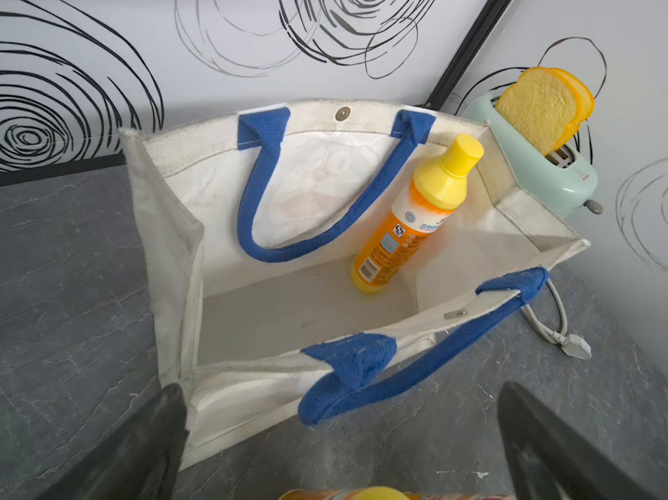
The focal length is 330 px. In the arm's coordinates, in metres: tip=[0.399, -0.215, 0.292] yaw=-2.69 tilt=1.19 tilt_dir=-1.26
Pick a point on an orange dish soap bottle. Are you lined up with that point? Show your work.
Orange dish soap bottle: at (434, 194)
Spot straight below the gripper: (236, 467)
Error right in the picture ≈ 0.122 m
Error up in the picture ≈ 0.181 m
Picture right, in the arm's axes = (cos(yaw), sin(yaw)) = (cos(-2.69), sin(-2.69)) = (-0.900, -0.436)
Picture up, in the arm's axes = (-sin(yaw), cos(yaw)) = (0.436, -0.900)
Move = error right × picture right + error up × picture up = 0.122 × (-0.900, -0.436) + 0.181 × (0.436, -0.900) = (-0.031, -0.216) m
Target = tip + move = (0.399, -0.215) + (-0.031, -0.216) = (0.368, -0.431) m
Distance to move = √((-0.031)² + (-0.216)²) = 0.218 m
Lined up (within 0.02 m)? 0.218 ≥ 0.02, so no
